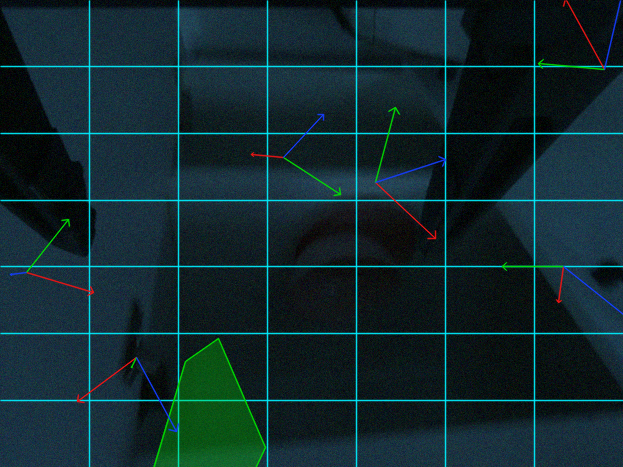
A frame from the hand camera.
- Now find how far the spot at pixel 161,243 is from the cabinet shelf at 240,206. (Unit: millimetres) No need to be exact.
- around 116 mm
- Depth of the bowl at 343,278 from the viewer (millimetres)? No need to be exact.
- around 575 mm
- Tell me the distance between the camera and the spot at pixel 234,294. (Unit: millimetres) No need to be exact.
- around 587 mm
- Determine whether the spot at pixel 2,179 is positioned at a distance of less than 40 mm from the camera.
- no
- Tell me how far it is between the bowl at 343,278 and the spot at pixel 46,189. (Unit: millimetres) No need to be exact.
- around 498 mm
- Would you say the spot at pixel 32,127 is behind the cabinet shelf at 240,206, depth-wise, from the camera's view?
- no
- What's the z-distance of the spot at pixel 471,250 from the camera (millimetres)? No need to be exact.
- around 612 mm
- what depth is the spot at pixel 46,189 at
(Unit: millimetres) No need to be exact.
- around 93 mm
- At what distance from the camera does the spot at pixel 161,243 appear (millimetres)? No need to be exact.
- around 406 mm
